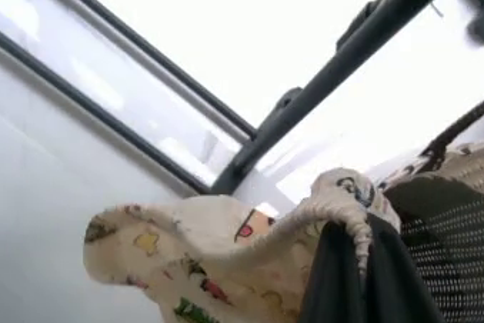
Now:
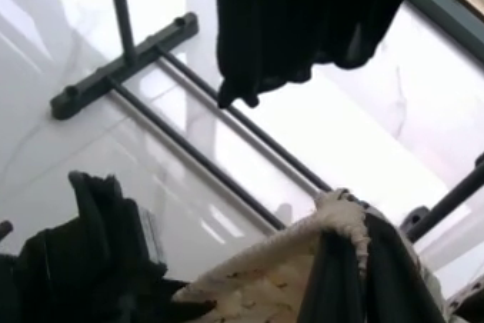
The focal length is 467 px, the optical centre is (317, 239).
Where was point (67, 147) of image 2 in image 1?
out of view
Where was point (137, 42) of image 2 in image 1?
out of view
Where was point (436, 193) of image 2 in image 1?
[315, 69]
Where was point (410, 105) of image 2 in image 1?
out of view
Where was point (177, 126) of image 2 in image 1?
out of view
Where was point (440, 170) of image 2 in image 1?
[321, 38]
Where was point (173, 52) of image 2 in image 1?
out of view
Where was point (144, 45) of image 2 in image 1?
out of view
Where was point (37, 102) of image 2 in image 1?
out of view
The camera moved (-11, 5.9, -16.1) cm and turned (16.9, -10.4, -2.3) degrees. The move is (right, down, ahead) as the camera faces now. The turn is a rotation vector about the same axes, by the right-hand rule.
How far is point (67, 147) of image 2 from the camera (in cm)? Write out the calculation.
In image 1: out of view, so can't triangulate
Depth: about 94.2 cm
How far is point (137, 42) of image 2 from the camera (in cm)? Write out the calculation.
In image 1: out of view, so can't triangulate
Depth: about 107.0 cm
